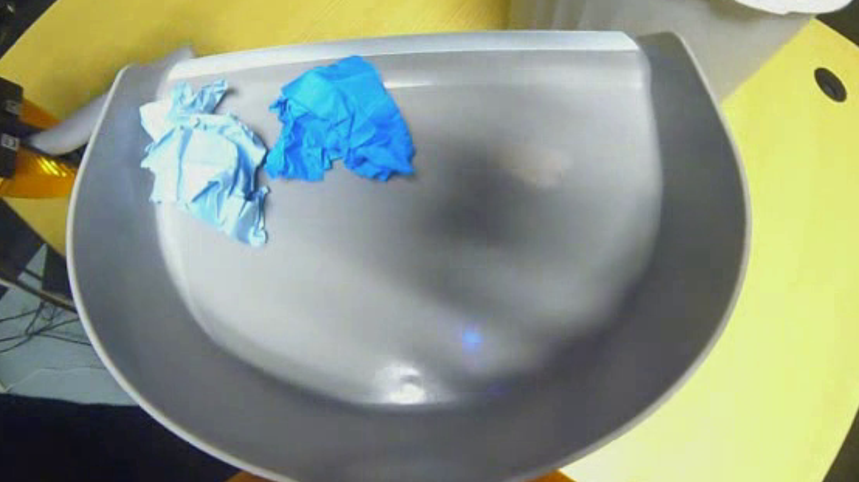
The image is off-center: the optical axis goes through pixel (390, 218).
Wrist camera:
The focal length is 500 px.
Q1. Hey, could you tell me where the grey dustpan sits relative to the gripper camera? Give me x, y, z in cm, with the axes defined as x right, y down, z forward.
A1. (1.9, 1.8, 15.5)

